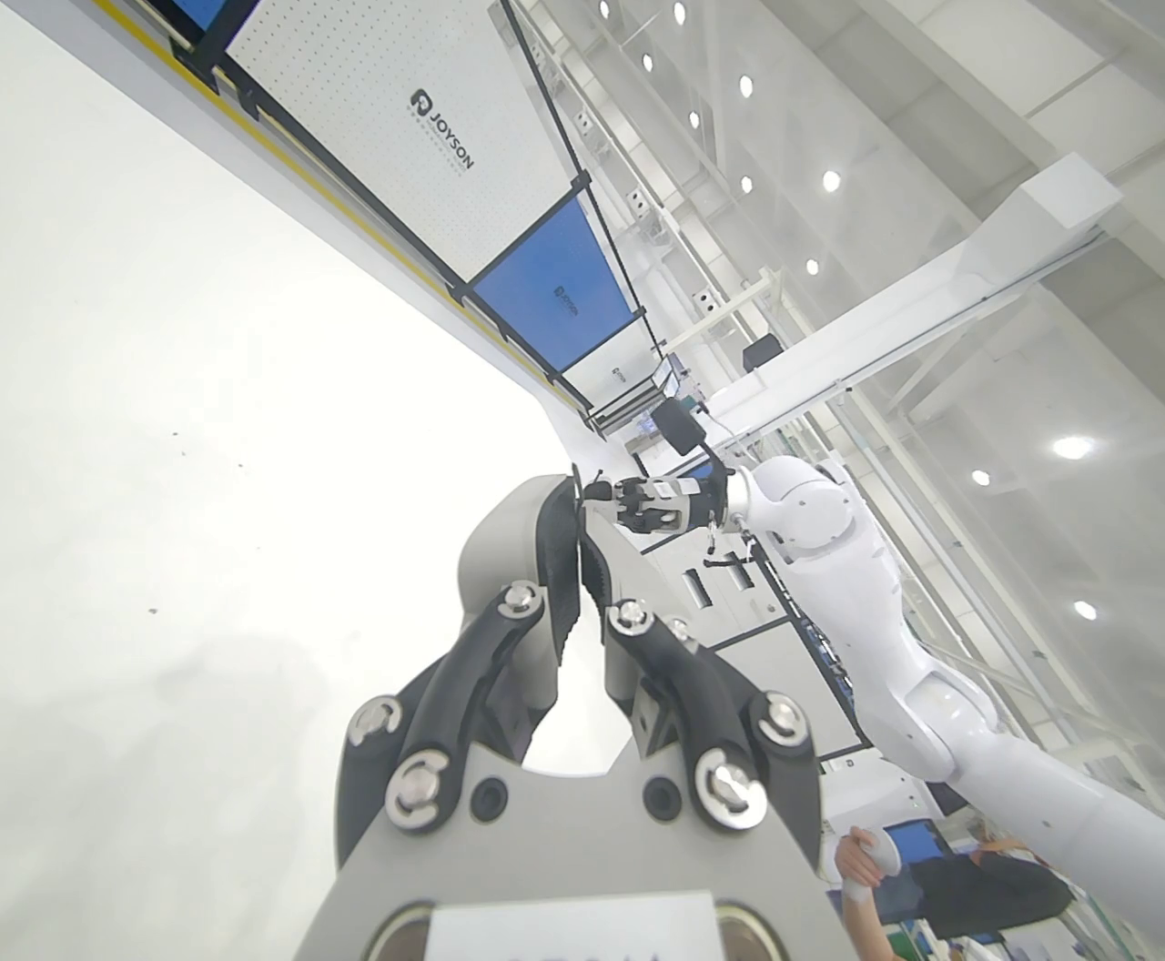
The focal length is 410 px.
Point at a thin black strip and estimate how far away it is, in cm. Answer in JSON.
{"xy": [580, 181], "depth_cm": 213.3}
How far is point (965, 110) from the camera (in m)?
2.507
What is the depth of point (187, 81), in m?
1.249
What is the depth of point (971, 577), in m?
4.371
